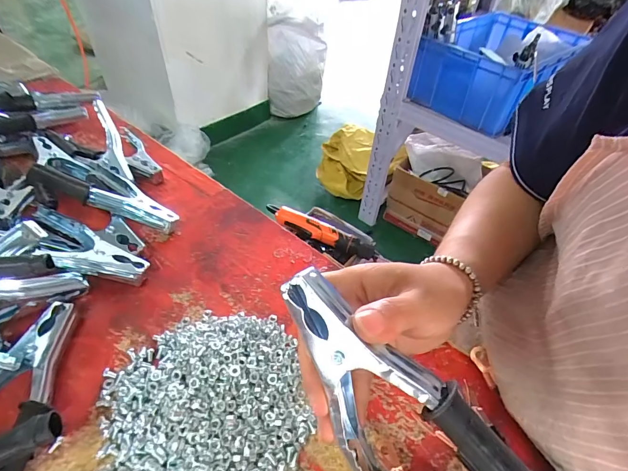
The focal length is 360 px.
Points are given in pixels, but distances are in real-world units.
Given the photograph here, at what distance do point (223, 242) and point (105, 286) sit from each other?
12.4 centimetres

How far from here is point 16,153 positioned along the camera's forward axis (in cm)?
50.9

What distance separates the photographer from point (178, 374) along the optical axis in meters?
0.285

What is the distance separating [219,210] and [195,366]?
0.220 metres

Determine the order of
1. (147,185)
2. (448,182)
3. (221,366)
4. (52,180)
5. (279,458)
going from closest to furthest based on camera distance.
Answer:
(279,458) → (221,366) → (52,180) → (147,185) → (448,182)

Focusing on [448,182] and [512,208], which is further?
[448,182]

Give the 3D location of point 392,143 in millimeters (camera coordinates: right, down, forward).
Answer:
(301, -353, 1386)

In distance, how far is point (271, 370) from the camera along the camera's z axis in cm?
30.3

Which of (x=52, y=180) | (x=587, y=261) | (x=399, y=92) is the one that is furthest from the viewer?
(x=399, y=92)

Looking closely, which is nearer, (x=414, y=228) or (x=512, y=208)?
(x=512, y=208)

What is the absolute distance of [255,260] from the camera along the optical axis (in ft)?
1.315

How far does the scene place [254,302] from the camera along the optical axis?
0.364m

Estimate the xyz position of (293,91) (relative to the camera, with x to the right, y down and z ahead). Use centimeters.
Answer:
(-12.8, -91.9, 229.6)

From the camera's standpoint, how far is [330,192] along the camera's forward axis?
1.771 m

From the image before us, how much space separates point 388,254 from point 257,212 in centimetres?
117.2

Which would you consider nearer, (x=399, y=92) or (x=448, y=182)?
(x=399, y=92)

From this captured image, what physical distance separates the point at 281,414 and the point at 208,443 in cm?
5.6

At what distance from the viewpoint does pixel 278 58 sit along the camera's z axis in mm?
2093

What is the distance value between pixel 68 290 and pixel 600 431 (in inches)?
15.97

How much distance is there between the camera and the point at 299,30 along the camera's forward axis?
200.0 centimetres

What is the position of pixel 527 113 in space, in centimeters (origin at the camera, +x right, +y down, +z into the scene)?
(19.6, -11.3, 32.9)

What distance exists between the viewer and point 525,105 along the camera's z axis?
33.2 centimetres

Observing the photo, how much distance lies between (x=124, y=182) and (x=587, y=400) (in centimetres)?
48.3
